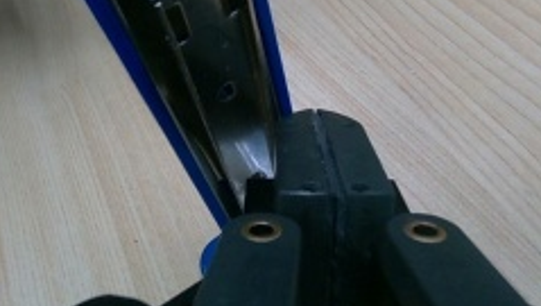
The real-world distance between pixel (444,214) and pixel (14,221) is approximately seventeen centimetres.
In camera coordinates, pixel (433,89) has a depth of twenty-one centimetres.
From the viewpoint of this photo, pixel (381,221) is seven centimetres away.
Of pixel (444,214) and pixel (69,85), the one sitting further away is pixel (69,85).
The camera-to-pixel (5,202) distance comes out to twenty-one centimetres.
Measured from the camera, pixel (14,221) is twenty centimetres away.
